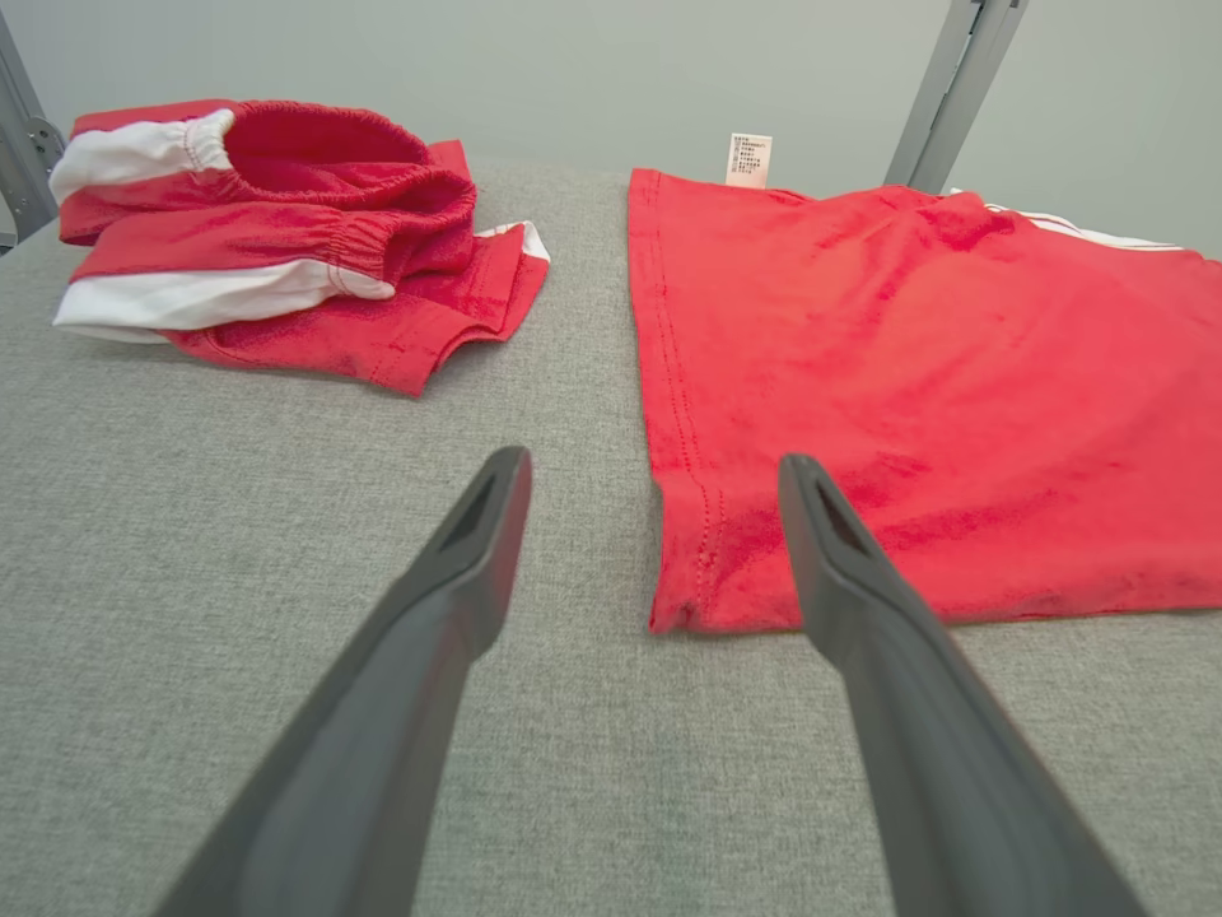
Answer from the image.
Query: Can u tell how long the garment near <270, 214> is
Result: 0.20m
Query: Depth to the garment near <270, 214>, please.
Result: 0.21m
